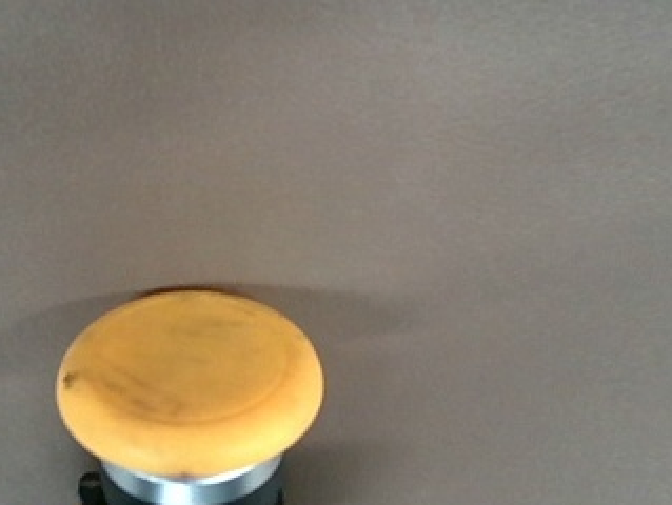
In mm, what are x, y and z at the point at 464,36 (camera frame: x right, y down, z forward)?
(18, -31, 121)

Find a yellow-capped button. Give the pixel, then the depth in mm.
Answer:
(190, 386), 114 mm

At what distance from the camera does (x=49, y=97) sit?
114mm

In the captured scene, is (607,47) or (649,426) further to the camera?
(649,426)

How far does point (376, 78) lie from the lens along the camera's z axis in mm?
121

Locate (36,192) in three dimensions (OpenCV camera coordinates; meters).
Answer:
(-0.046, -0.009, 0.121)

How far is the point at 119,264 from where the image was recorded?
0.421 ft

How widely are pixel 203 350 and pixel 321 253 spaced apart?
27 millimetres

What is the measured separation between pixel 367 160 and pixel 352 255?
1.6cm

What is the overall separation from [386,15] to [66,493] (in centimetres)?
10.2

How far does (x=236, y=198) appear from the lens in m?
0.127

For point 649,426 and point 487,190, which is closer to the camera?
point 487,190

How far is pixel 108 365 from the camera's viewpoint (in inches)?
4.46

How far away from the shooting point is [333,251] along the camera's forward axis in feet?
0.438

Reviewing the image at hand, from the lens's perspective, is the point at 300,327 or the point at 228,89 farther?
the point at 300,327

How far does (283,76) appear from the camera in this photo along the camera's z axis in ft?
0.390

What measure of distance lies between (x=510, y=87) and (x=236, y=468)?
0.069m

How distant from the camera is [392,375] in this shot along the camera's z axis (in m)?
0.147
